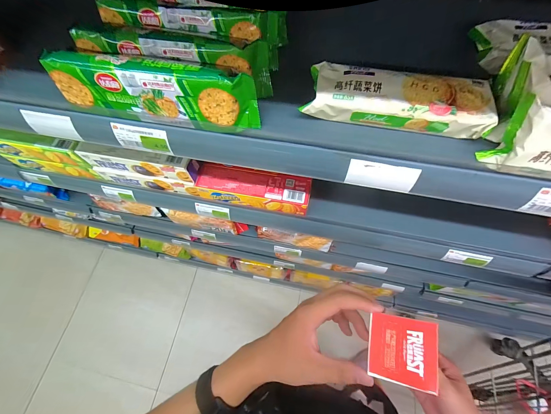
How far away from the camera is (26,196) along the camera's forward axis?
906 mm

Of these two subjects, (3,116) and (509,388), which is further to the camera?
(509,388)

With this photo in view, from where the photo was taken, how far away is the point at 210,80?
0.262 m

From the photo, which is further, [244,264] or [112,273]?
[112,273]

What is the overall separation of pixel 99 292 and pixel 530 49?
2.069m

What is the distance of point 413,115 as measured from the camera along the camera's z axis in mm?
274

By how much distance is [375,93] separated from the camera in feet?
0.916

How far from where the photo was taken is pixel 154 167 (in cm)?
47.9

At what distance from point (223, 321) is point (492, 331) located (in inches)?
53.95

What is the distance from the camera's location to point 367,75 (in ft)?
0.955

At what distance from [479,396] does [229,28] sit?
104.1 cm

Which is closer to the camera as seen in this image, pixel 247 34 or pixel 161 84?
pixel 161 84

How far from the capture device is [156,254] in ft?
4.382

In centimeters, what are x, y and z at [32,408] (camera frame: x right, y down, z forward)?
(-126.9, 105.3, 130.9)

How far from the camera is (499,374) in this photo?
2.156 feet

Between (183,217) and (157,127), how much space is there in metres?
0.440

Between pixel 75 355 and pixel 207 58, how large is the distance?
1958 millimetres

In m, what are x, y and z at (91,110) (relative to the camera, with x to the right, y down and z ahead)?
(-0.241, -0.126, 0.327)

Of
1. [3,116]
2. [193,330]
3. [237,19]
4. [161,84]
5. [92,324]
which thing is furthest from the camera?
[92,324]

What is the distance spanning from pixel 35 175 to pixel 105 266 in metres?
1.209

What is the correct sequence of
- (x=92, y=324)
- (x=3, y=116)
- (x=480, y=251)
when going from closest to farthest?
(x=3, y=116) → (x=480, y=251) → (x=92, y=324)

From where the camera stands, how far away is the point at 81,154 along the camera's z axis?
0.496 meters

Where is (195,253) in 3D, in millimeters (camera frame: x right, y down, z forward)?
(-383, 220, 1198)
